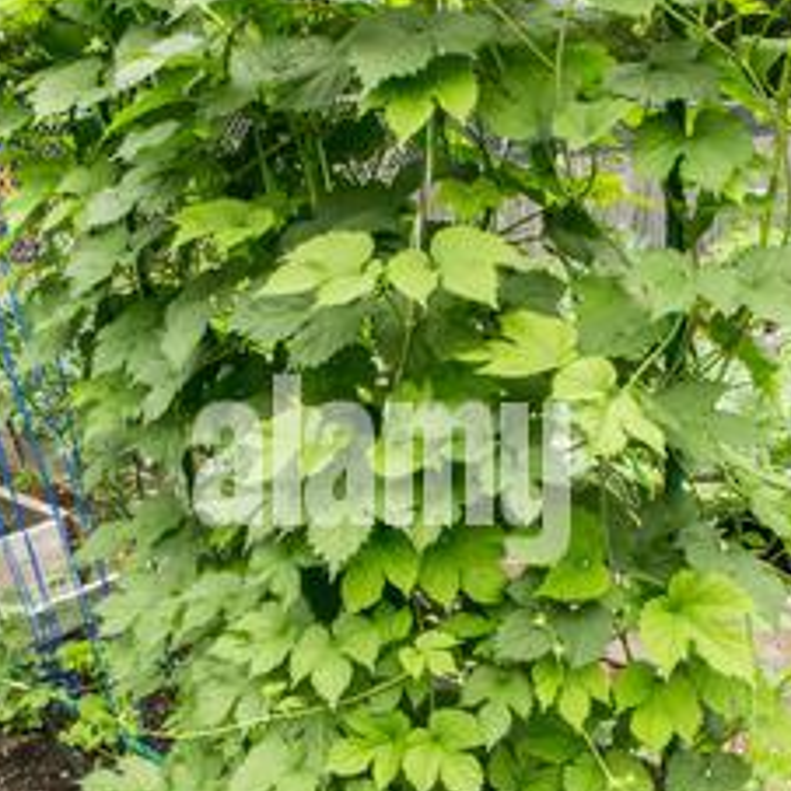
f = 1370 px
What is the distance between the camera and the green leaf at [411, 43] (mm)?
Approx. 1601 millimeters.

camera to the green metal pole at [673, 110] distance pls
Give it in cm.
Approx. 162 centimeters.

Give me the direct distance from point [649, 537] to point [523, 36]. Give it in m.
Approx. 0.65 meters.

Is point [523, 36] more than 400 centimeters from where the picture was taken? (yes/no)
No.

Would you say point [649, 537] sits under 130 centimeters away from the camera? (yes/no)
No.

